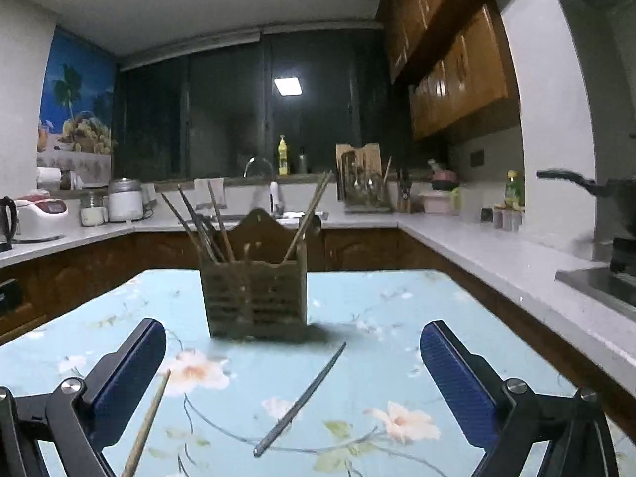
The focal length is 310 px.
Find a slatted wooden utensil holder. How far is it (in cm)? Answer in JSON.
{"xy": [255, 296], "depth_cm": 41.8}
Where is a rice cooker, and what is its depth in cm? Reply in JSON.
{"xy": [126, 204], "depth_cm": 185.8}
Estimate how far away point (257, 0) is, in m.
1.67
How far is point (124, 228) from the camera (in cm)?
152.8
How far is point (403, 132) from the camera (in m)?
2.00
